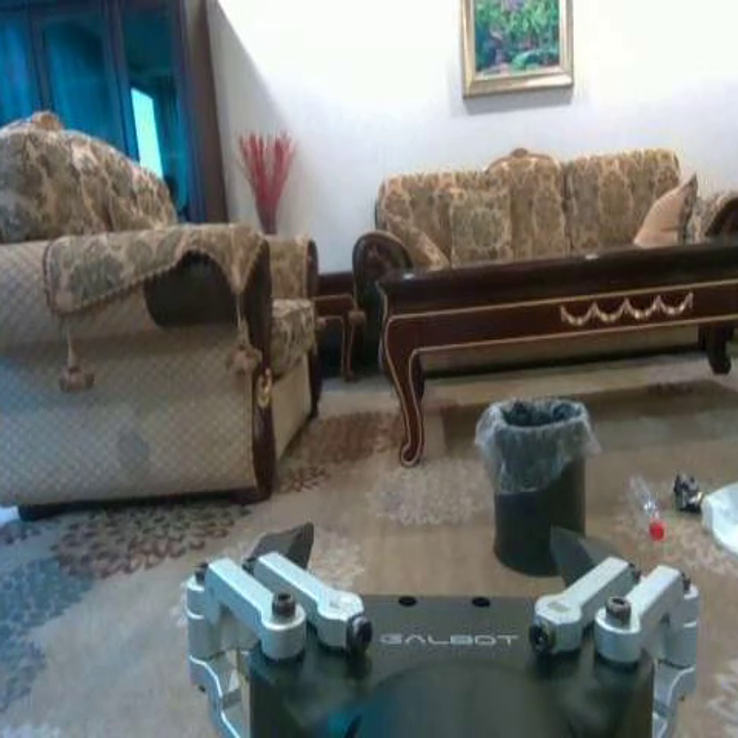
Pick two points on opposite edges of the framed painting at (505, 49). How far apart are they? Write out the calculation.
True size ~ 77.4 cm
Opposite edges: (462, 49), (572, 49)
Apparent size = 572 - 462 = 110 px
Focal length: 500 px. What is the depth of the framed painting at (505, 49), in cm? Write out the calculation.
Depth = focal length * true size / apparent size = 500 * 77.4 / 110 = 351.8 cm
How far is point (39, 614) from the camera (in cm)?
115.9
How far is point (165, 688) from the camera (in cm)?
90.8
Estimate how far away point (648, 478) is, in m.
1.477
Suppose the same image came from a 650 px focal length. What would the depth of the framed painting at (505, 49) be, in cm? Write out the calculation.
Depth = focal length * true size / apparent size = 650 * 77.4 / 110 = 457.4 cm
